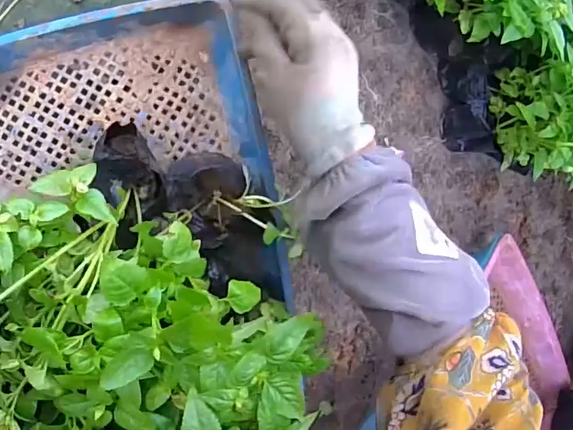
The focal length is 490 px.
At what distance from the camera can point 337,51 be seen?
31.2 centimetres

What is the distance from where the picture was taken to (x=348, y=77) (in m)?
0.323

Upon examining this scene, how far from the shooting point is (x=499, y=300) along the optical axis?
25.59 inches

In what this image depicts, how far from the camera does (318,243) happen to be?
0.361 meters

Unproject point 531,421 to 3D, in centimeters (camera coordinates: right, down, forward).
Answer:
(17.1, 12.5, 27.0)

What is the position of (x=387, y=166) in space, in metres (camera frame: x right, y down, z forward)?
(0.070, -0.033, 0.326)

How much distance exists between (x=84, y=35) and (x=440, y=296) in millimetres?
329

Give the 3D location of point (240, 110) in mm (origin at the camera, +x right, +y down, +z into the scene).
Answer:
(-36, -86, 397)

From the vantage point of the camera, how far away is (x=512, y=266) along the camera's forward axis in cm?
59.8

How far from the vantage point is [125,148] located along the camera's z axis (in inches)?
14.32

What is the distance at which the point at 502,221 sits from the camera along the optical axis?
2.118 feet

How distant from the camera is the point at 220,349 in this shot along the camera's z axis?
0.821 feet

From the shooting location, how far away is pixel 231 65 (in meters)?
0.385
